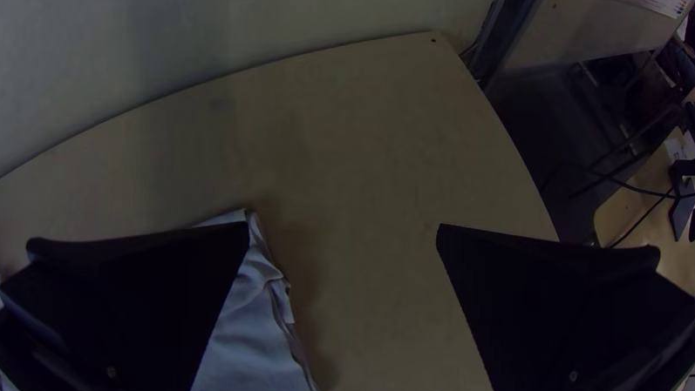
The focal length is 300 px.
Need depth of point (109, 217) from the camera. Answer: Point (109, 217) sits about 26.2 centimetres away.
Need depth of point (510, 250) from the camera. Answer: Point (510, 250) sits about 6.7 centimetres away.
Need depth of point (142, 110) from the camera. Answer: Point (142, 110) sits about 30.6 centimetres away.
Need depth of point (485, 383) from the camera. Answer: Point (485, 383) sits about 23.0 centimetres away.
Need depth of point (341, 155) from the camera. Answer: Point (341, 155) sits about 29.8 centimetres away.
